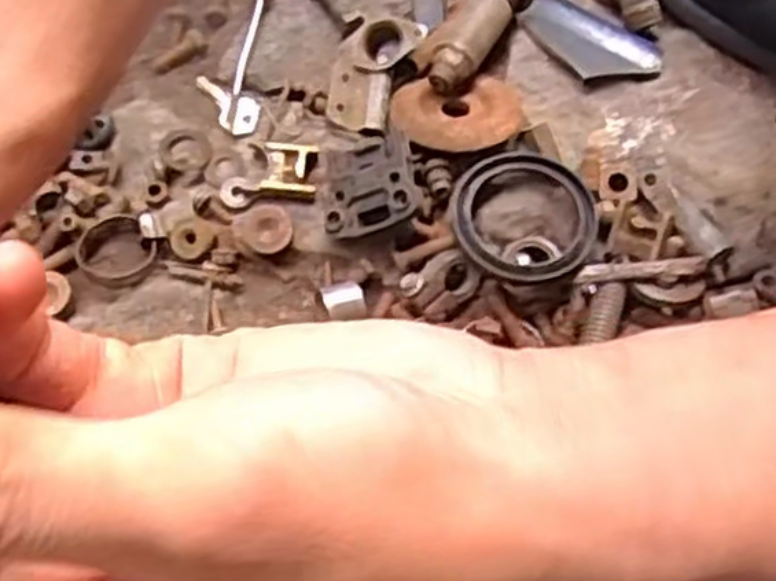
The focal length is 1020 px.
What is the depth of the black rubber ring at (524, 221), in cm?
53.1
